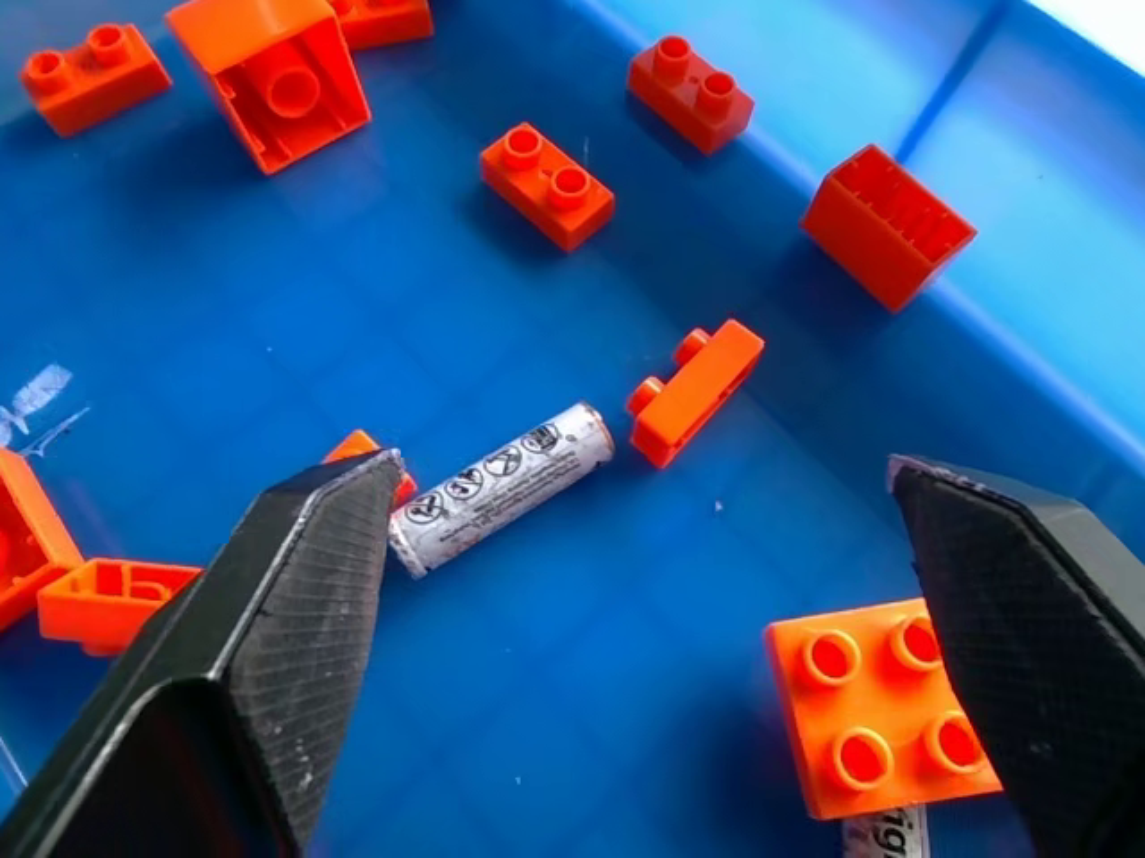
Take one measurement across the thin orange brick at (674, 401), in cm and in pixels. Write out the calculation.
Actual size ≈ 3.3 cm
Edge pixels: (636, 444), (743, 326)
Size in the image = √((743 - 636)² + (444 - 326)²) = 159 px
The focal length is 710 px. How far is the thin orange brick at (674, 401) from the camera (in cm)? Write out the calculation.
Depth = focal length · actual size / size in the image = 710 · 3.3 / 159 = 14.7 cm
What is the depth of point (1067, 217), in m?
0.165
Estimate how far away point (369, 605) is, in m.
0.088
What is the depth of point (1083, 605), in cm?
6.2
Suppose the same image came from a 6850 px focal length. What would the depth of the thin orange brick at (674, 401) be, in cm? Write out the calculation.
Depth = focal length · actual size / size in the image = 6850 · 3.3 / 159 = 142.2 cm
